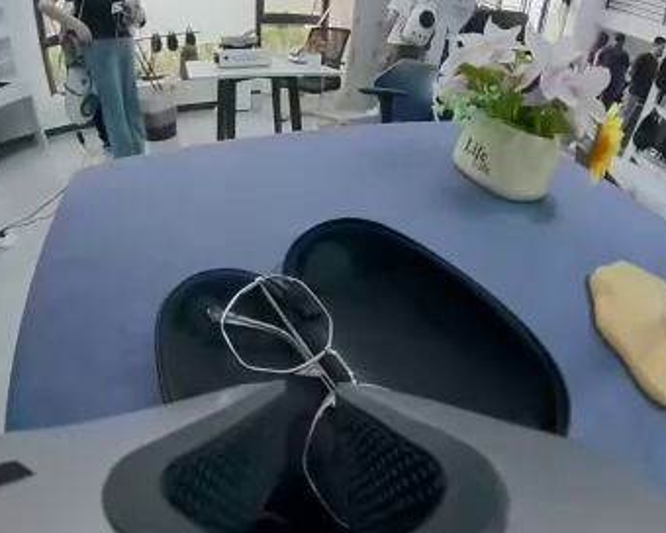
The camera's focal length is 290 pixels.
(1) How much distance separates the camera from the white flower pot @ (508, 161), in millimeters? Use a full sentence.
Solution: The estimated depth of the white flower pot @ (508, 161) from the camera is 297 mm.
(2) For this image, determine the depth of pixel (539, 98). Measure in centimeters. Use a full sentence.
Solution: The camera is separated from pixel (539, 98) by 23.2 cm.
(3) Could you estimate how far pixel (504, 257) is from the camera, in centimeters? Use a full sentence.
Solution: Relative to the camera, pixel (504, 257) sits at a depth of 23.6 cm.
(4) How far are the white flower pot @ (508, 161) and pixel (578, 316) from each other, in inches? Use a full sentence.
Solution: Going straight from the white flower pot @ (508, 161) to pixel (578, 316) covers 7.4 in.
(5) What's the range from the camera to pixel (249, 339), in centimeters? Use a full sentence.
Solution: Pixel (249, 339) lies at roughly 15.2 cm from the camera.
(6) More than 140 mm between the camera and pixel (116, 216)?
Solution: Yes
